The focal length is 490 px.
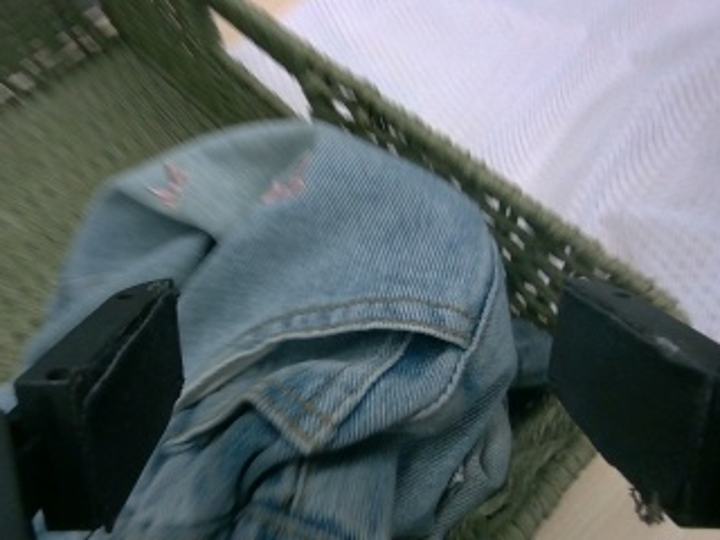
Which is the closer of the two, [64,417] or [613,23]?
[64,417]

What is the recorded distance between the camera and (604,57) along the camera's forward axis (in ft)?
1.113

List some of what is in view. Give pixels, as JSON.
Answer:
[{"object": "jeans", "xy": [336, 338]}]

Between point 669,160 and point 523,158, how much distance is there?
0.287 ft

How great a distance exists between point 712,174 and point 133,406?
1.114 ft

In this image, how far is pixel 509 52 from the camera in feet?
1.120

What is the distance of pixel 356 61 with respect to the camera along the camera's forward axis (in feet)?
1.093

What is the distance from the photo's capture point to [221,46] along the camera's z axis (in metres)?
0.273

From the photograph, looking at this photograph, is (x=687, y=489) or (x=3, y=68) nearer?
(x=687, y=489)

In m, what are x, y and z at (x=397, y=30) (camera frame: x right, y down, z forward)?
(0.026, -0.170, 0.349)

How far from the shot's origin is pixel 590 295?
0.294 feet

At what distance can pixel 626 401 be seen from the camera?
0.260 ft

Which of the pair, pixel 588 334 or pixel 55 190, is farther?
pixel 55 190

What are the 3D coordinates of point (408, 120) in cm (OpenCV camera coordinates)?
(1.9, -6.1, 20.0)

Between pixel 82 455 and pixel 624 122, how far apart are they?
1.126 ft

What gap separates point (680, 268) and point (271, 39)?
24.1 cm

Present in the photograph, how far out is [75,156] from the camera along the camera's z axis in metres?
0.301

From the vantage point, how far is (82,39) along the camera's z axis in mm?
340
